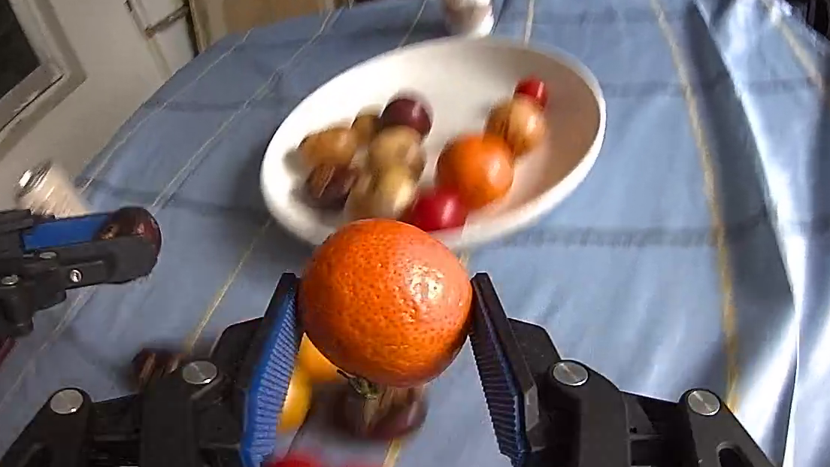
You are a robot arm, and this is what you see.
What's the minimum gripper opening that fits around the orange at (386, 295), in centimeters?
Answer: approximately 4.1 centimeters
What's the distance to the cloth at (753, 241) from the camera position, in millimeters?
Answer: approximately 202 millimeters
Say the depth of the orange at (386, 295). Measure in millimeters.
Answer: approximately 100 millimeters
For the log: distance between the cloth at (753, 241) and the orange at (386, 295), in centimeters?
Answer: approximately 23.4 centimeters
